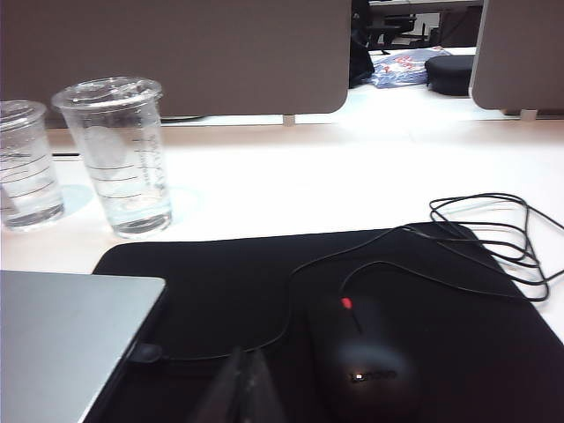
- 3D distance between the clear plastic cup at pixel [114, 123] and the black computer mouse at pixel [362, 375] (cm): 28.4
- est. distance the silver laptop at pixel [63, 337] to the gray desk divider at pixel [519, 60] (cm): 69.5
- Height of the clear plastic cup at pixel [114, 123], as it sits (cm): 14.5
